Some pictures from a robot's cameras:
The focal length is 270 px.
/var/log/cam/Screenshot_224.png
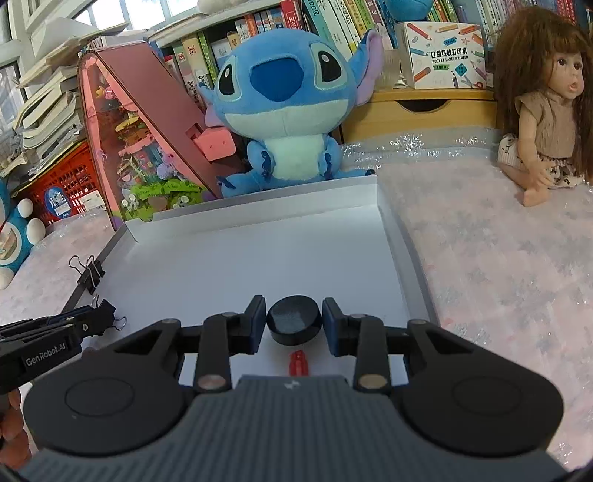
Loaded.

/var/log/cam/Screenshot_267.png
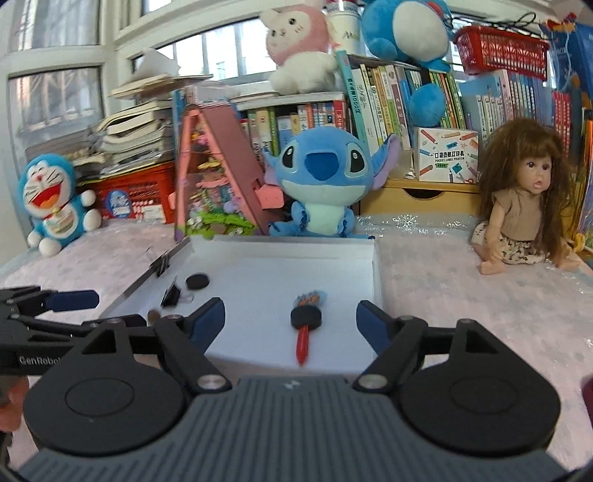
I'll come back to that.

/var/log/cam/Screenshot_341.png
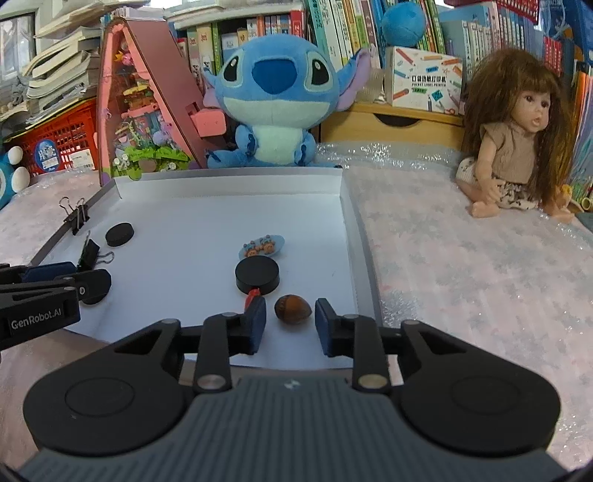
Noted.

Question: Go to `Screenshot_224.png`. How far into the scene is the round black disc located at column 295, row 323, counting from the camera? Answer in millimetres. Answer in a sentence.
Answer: Along the camera's viewing axis, the round black disc located at column 295, row 323 is 142mm out.

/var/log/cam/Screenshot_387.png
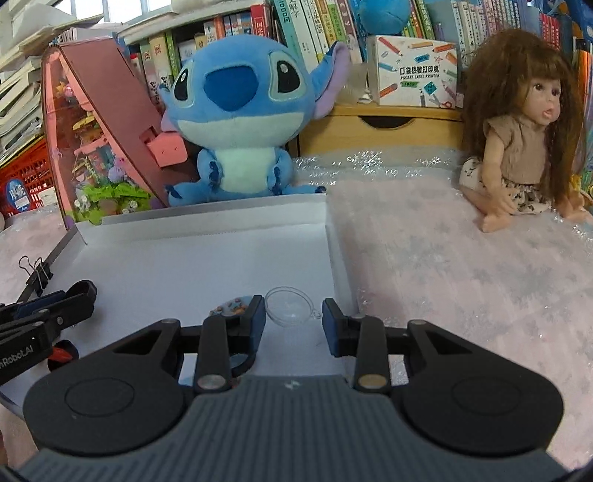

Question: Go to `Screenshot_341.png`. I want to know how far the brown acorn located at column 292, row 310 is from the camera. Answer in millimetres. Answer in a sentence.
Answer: The scene depth at the brown acorn located at column 292, row 310 is 173mm.

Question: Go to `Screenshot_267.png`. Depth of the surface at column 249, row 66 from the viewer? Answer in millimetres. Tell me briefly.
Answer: The depth of the surface at column 249, row 66 is 714mm.

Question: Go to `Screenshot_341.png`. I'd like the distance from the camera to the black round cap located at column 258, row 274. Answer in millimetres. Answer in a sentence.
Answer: Relative to the camera, the black round cap located at column 258, row 274 sits at a depth of 202mm.

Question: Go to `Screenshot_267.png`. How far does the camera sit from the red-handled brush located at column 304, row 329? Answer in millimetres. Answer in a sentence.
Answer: Looking through the camera, the red-handled brush located at column 304, row 329 is about 266mm away.

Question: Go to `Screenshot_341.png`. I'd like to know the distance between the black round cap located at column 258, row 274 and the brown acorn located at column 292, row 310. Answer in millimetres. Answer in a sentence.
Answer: Measured in 3D, the distance from the black round cap located at column 258, row 274 to the brown acorn located at column 292, row 310 is 43mm.

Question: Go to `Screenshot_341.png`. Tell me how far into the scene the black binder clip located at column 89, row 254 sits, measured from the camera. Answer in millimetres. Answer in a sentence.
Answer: The black binder clip located at column 89, row 254 lies at roughly 219mm from the camera.

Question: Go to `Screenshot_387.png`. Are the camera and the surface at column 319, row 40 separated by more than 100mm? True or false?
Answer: True.

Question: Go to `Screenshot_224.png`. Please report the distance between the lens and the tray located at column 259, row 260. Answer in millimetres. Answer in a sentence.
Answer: The z-distance from the camera to the tray located at column 259, row 260 is 239mm.

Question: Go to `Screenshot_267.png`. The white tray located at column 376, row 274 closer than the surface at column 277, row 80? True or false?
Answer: True.

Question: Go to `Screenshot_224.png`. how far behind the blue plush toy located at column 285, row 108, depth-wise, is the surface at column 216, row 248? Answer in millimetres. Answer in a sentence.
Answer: From the viewpoint, the surface at column 216, row 248 is farther than the blue plush toy located at column 285, row 108 by approximately 36mm.

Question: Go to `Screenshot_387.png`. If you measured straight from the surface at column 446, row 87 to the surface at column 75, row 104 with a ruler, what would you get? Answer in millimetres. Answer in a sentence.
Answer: The 3D distance between the surface at column 446, row 87 and the surface at column 75, row 104 comes to 464mm.

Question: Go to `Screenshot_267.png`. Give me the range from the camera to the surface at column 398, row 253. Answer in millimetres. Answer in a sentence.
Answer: The surface at column 398, row 253 lies at roughly 401mm from the camera.

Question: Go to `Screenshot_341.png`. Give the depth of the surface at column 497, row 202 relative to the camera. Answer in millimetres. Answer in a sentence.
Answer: From the look of it, the surface at column 497, row 202 is 284mm from the camera.

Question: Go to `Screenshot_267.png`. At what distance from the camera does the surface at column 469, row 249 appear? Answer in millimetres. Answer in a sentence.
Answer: The z-distance from the camera to the surface at column 469, row 249 is 388mm.

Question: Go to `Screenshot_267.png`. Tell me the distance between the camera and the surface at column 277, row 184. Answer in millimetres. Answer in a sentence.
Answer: Relative to the camera, the surface at column 277, row 184 sits at a depth of 437mm.

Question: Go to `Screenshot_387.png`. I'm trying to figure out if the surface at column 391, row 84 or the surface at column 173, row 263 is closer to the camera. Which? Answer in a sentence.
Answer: Of the surface at column 391, row 84 and the surface at column 173, row 263, the shallower in depth is the surface at column 173, row 263.

